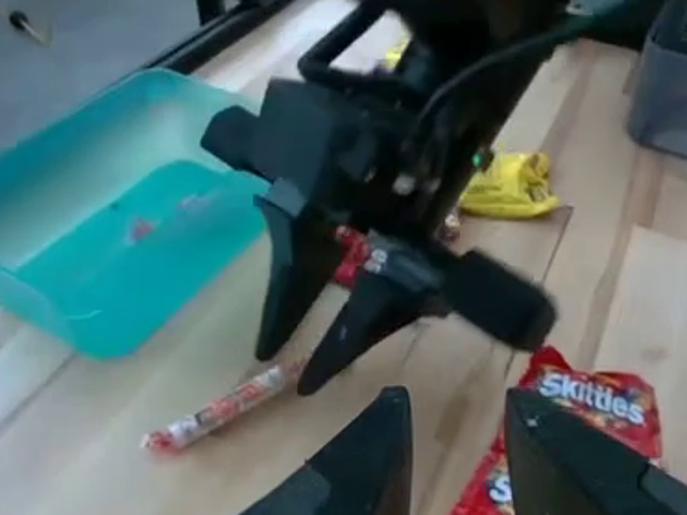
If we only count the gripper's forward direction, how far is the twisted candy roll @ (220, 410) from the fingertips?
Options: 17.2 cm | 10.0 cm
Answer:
17.2 cm
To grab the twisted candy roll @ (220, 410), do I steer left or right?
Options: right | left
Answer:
left
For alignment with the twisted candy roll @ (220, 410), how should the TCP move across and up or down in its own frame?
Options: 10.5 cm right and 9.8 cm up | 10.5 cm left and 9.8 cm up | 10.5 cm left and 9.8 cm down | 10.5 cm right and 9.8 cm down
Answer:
10.5 cm left and 9.8 cm down
